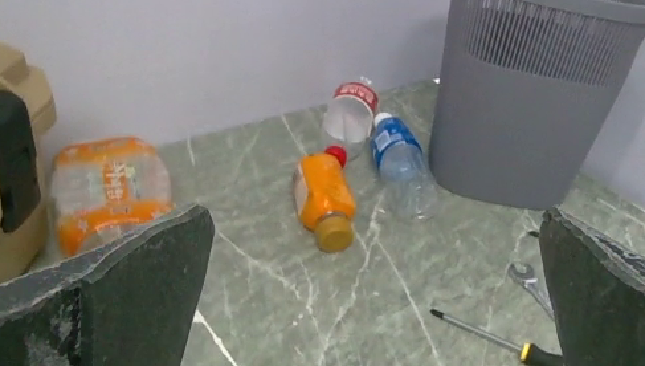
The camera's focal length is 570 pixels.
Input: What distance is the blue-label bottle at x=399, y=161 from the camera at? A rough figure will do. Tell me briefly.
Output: About 29 in.
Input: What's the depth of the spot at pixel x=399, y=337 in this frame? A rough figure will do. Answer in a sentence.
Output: It's about 22 in away.
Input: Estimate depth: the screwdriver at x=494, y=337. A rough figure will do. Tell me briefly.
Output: Looks like 23 in.
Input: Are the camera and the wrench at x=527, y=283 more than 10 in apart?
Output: Yep.
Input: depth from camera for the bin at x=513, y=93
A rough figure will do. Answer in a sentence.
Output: It's about 26 in away.
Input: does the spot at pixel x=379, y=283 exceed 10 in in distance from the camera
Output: Yep.
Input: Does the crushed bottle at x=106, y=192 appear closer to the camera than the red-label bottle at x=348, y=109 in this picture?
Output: Yep.
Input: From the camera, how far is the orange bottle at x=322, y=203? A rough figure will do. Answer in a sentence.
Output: It's about 26 in away.
